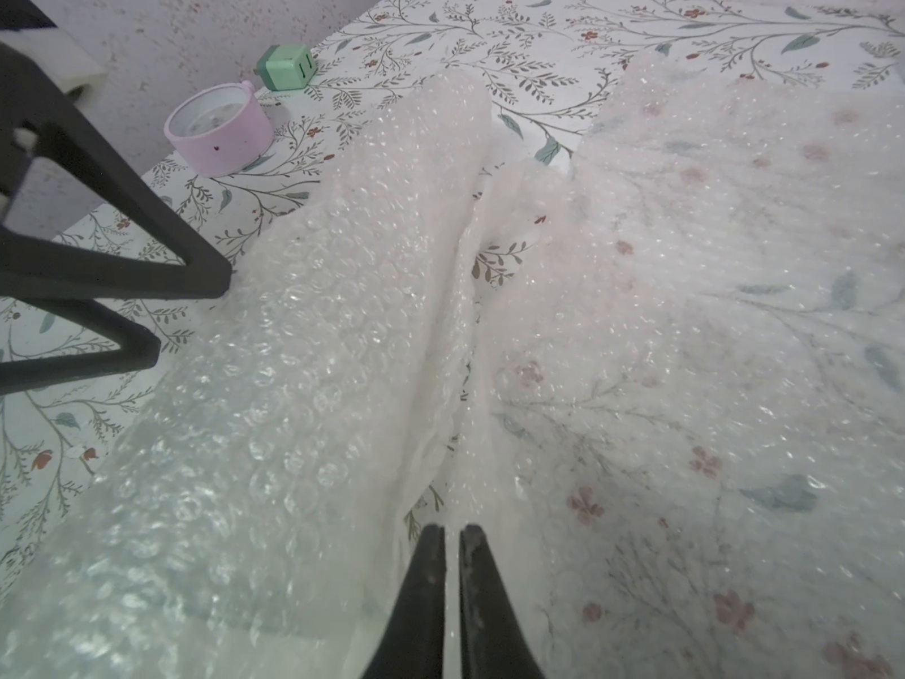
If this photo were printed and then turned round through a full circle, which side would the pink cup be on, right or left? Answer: Left
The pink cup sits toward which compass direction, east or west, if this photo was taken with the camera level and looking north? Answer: West
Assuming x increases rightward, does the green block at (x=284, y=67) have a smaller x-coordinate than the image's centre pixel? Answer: Yes
